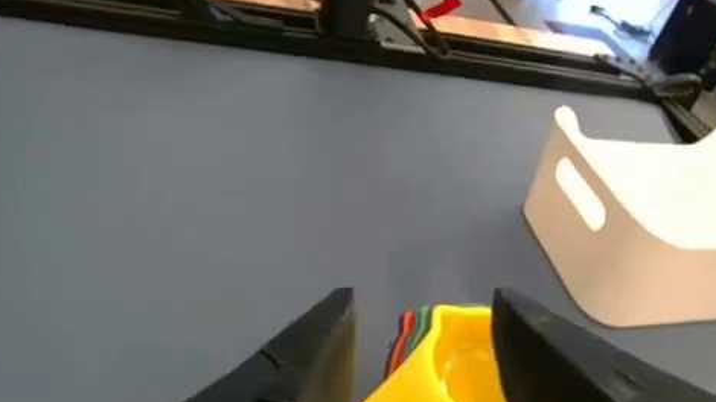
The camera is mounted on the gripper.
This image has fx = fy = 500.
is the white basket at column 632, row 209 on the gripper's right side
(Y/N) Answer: Y
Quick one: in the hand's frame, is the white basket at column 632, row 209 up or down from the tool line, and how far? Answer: down: 2.7 cm
